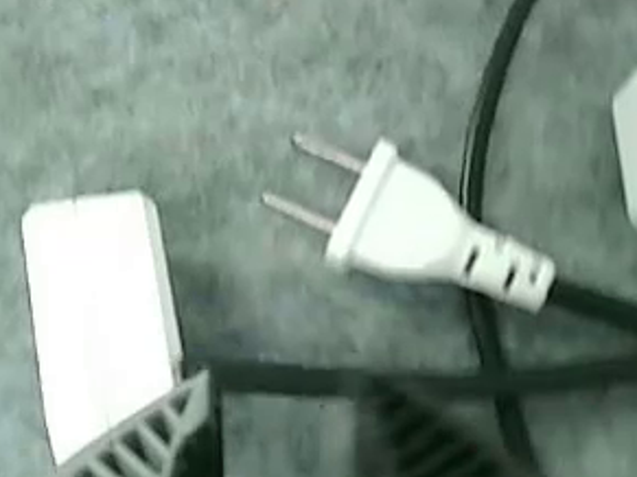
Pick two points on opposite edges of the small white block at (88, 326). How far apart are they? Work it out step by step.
Physical size ≈ 2.1 cm
Endpoints: (35, 334), (176, 315)
Size in pixels = sqrt((176 - 35)^2 + (334 - 315)^2) = 142 px
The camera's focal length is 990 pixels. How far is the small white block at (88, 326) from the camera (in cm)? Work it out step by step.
Depth = focal length * physical size / size in pixels = 990 * 2.1 / 142 = 14.6 cm
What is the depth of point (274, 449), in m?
0.174
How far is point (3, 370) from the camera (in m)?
0.177
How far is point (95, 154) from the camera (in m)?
0.192
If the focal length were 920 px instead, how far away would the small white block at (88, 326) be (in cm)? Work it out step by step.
Depth = focal length * physical size / size in pixels = 920 * 2.1 / 142 = 13.6 cm
